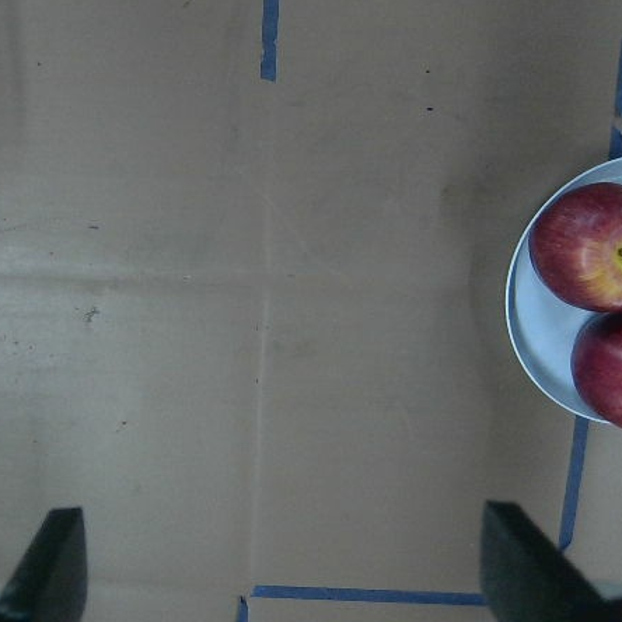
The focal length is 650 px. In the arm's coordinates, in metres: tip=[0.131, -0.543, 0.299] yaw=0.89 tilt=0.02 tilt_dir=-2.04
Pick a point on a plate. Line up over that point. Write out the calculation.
Plate: pixel (544, 324)
Spot straight below the gripper: (258, 327)
Error right in the image ≈ 0.199 m
Error up in the image ≈ 0.000 m
Image right, in the arm's axes = (cos(yaw), sin(yaw)) = (cos(0.89), sin(0.89)) = (0.629, 0.777)
Image up, in the arm's axes = (-sin(yaw), cos(yaw)) = (-0.777, 0.629)
Move = error right × image right + error up × image up = 0.199 × (0.629, 0.777) + 0.000 × (-0.777, 0.629) = (0.125, 0.155) m
New position = tip + move = (0.131, -0.543) + (0.125, 0.155) = (0.256, -0.388) m
Length of the move = √(0.125² + 0.155²) = 0.199 m
Lined up before the move (within 0.02 m)? 0.199 ≥ 0.02, so no
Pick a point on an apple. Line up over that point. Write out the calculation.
Apple: pixel (603, 243)
Spot straight below the gripper: (258, 327)
Error right in the image ≈ 0.200 m
Error up in the image ≈ 0.059 m
Image right, in the arm's axes = (cos(yaw), sin(yaw)) = (cos(0.89), sin(0.89)) = (0.629, 0.777)
Image up, in the arm's axes = (-sin(yaw), cos(yaw)) = (-0.777, 0.629)
Move = error right × image right + error up × image up = 0.200 × (0.629, 0.777) + 0.059 × (-0.777, 0.629) = (0.080, 0.193) m
New position = tip + move = (0.131, -0.543) + (0.080, 0.193) = (0.211, -0.350) m
Length of the move = √(0.080² + 0.193²) = 0.209 m
Lined up before the move (within 0.02 m)? 0.209 ≥ 0.02, so no
